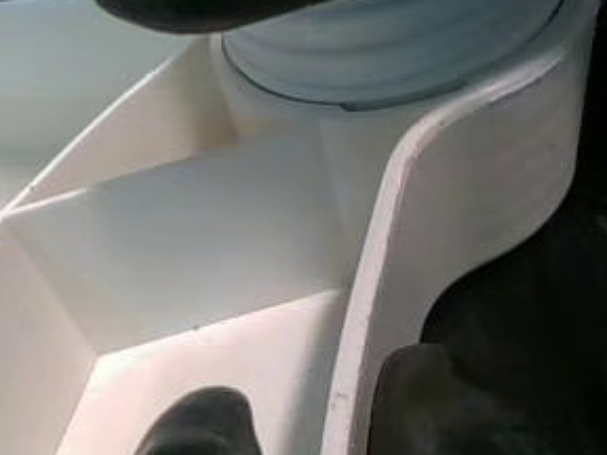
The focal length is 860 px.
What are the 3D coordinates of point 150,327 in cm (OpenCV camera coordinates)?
(-2.7, 1.8, 15.0)

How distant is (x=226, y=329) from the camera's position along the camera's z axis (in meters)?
0.15

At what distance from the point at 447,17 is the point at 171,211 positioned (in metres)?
0.05

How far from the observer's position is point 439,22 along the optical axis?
0.12m

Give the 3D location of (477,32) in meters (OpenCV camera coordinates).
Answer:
(0.023, -0.026, 0.119)

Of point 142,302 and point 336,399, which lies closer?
point 336,399

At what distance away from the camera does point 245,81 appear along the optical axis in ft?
0.46

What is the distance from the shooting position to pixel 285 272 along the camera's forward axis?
146 millimetres

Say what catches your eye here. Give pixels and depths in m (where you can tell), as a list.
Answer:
- corner socket [433, 28]: 0.117 m
- tabletop [388, 333]

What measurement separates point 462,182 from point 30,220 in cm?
7.1

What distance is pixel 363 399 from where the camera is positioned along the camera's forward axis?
0.09 metres

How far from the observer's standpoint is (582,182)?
15.2cm

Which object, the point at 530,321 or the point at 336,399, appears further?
the point at 530,321

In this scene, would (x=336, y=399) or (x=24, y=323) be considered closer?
(x=336, y=399)

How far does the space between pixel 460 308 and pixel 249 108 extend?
4.8 cm

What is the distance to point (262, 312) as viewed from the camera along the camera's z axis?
14.9 cm

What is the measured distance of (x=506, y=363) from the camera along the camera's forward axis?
0.14m

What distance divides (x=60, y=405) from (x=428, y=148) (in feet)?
0.26
